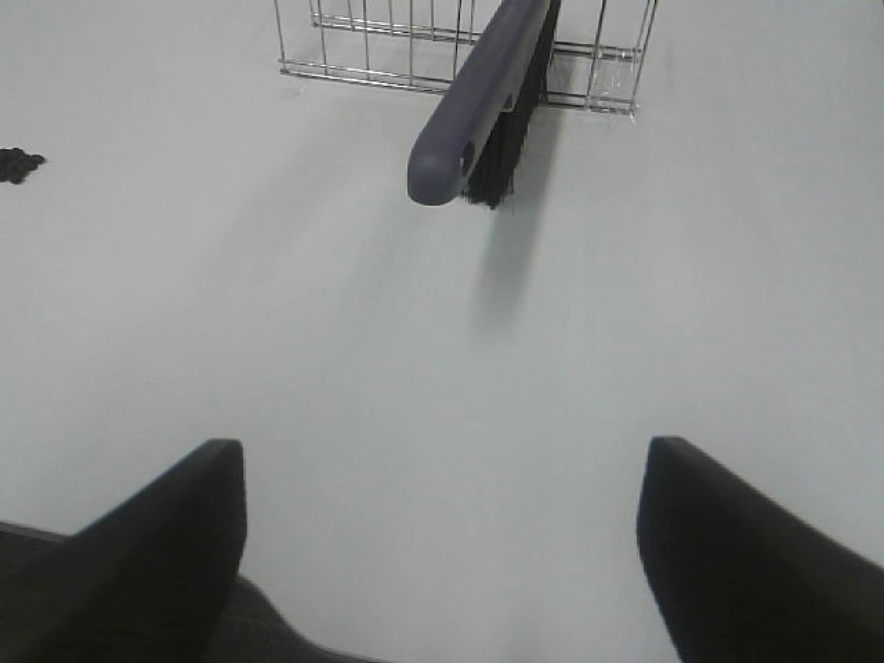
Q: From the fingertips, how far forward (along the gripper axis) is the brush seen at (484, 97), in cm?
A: Approximately 27.5 cm.
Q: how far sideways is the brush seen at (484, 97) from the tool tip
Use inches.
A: 1.1 in to the right.
